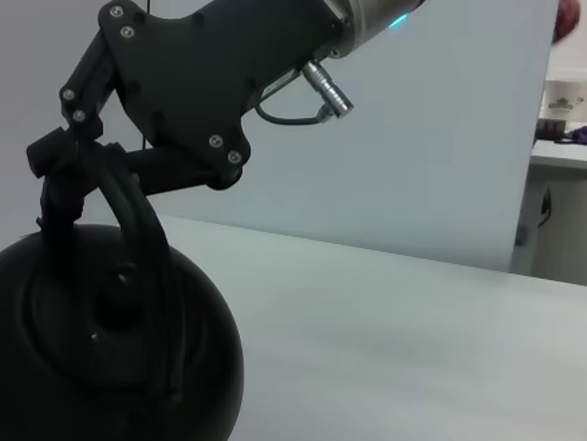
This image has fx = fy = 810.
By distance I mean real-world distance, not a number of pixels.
line length the spot at pixel 481,322 to the spot at pixel 137,95: 0.452 meters.
the spot at pixel 579,433 depth (from camera): 0.530 meters.
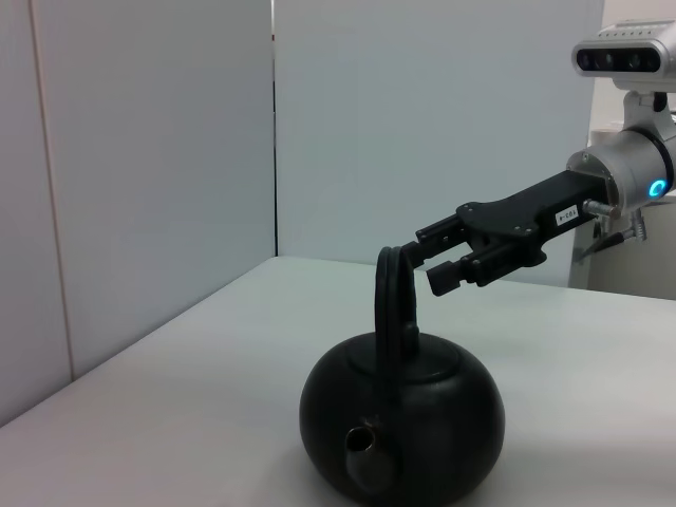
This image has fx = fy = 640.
line length the spot at pixel 26,124 to the spot at pixel 183,400: 0.251 meters.
the spot at pixel 183,400 depth (from camera): 0.538 meters.
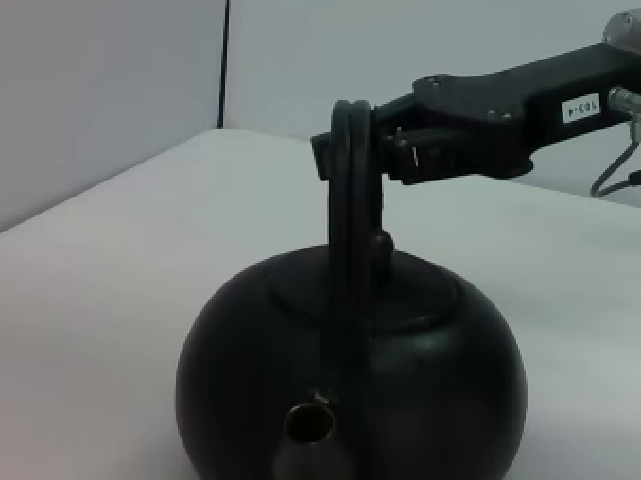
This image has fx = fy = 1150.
line length the spot at pixel 449,454 to the spot at pixel 263,308: 0.083 meters.
the spot at pixel 176,225 depth (from camera): 0.723 meters.
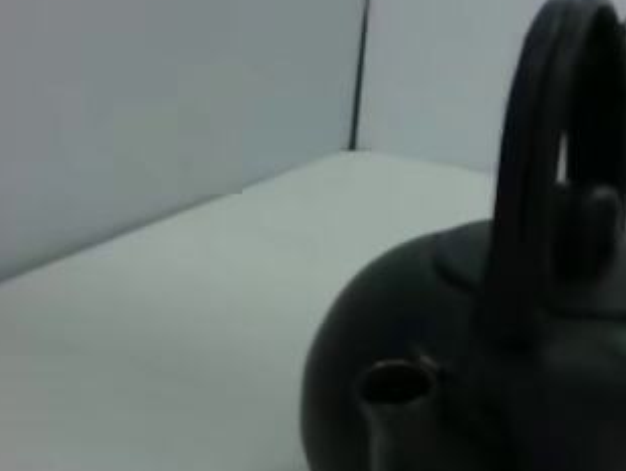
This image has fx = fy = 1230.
line length the spot at pixel 287,235 to the spot at pixel 352,389: 0.332 meters.
the spot at pixel 221,296 depth (from camera): 0.544 meters.
